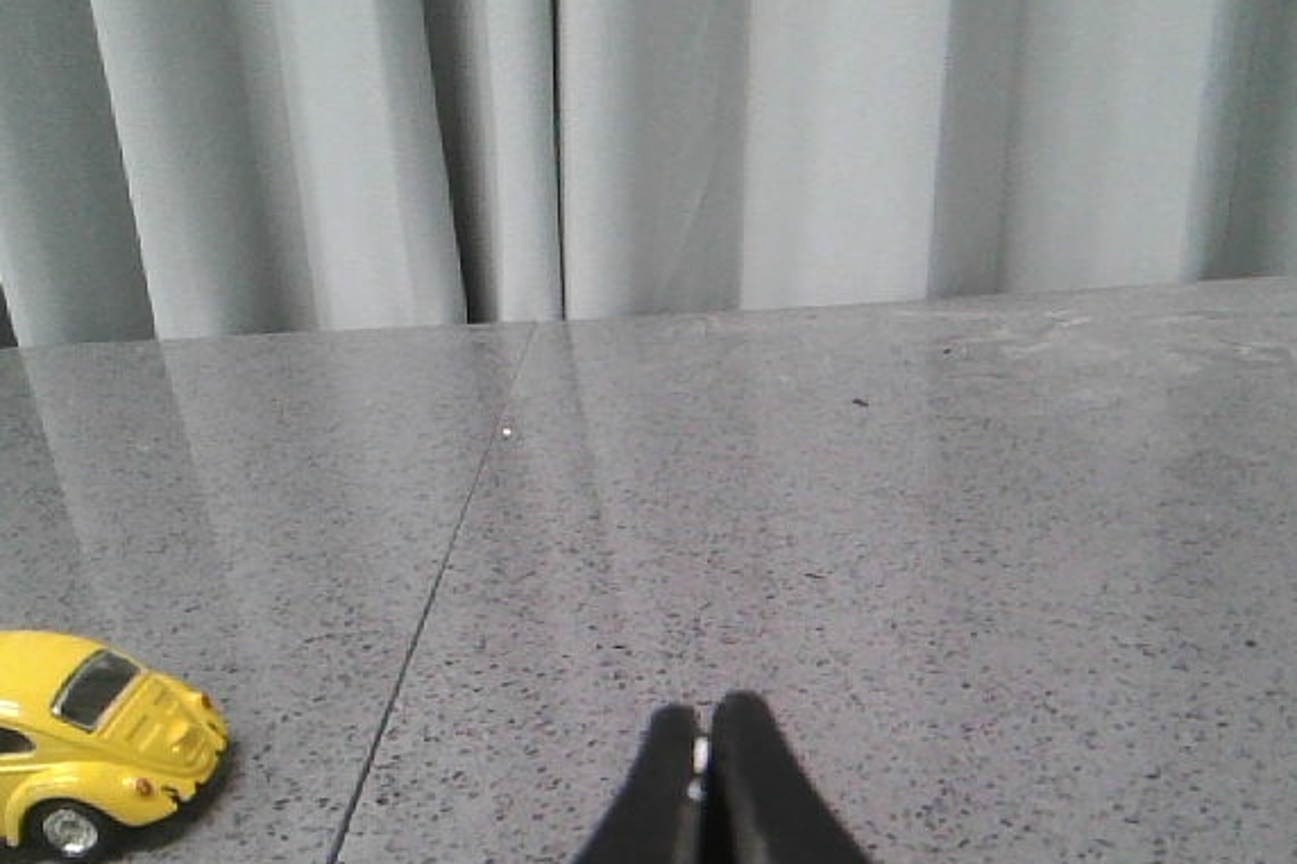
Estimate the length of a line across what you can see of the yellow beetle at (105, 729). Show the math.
True span ≈ 4.7 cm
Opposite edges: (105, 647), (105, 853)
Apparent span = 853 − 647 = 206 px
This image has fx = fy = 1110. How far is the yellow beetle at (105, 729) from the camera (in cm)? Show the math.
Depth = focal length × true span ÷ apparent span = 1110 × 4.7 ÷ 206 = 25.3 cm
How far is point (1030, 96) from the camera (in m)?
0.667
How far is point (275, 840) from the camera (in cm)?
25.2
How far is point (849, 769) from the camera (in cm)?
26.5
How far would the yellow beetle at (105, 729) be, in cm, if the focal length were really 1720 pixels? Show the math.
Depth = focal length × true span ÷ apparent span = 1720 × 4.7 ÷ 206 = 39.2 cm
